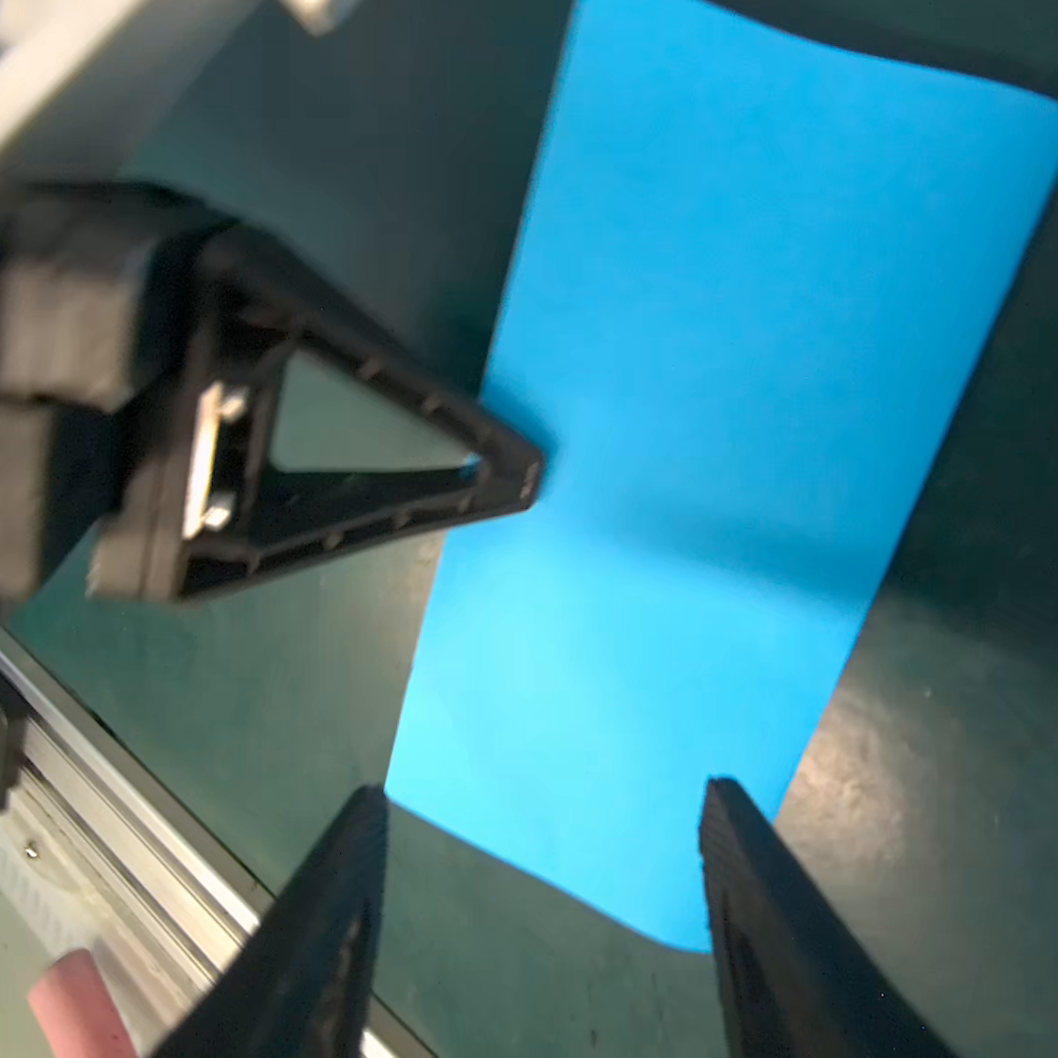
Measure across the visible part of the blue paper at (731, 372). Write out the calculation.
Physical size ≈ 20.6 cm
Opposite edges: (573, 894), (831, 48)
Apparent size = √((831 - 573)² + (894 - 48)²) = 884 px
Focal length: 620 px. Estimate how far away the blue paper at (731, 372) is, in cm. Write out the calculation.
Distance from the camera = focal length · physical size / apparent size = 620 · 20.6 / 884 = 14.4 cm
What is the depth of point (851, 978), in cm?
6.0
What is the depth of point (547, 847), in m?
0.173
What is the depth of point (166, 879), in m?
0.286
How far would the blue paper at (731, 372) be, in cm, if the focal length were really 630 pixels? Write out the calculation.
Distance from the camera = focal length · physical size / apparent size = 630 · 20.6 / 884 = 14.7 cm
